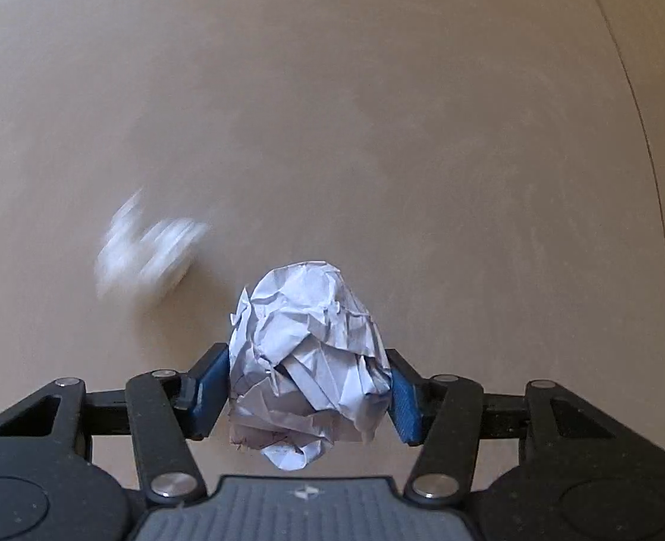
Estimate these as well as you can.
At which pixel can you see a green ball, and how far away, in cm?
I don't see the green ball anywhere in the frame.
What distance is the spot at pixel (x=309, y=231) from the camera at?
Depth: 18.0 centimetres.
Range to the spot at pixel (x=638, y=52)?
About 21.3 centimetres from the camera.
